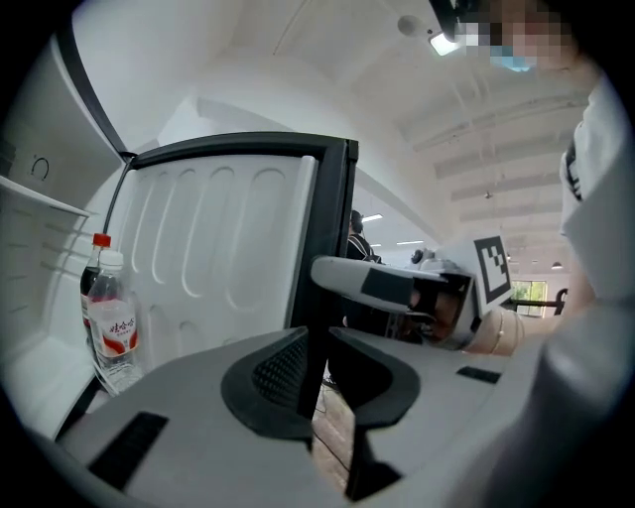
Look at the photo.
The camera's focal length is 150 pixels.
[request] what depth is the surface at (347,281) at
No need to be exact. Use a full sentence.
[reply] In this image, the depth of the surface at (347,281) is roughly 4in.
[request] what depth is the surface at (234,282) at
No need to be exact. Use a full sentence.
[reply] In this image, the depth of the surface at (234,282) is roughly 5in.
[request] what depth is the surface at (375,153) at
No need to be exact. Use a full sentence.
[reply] In this image, the depth of the surface at (375,153) is roughly 62in.
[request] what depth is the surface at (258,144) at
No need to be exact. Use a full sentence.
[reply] In this image, the depth of the surface at (258,144) is roughly 5in.
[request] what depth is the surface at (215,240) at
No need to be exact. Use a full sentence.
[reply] In this image, the depth of the surface at (215,240) is roughly 5in.
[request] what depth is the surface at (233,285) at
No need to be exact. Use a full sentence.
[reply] In this image, the depth of the surface at (233,285) is roughly 5in.
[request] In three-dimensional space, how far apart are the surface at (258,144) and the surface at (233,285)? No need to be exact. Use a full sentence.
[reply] The direct distance between the surface at (258,144) and the surface at (233,285) works out to 5in.
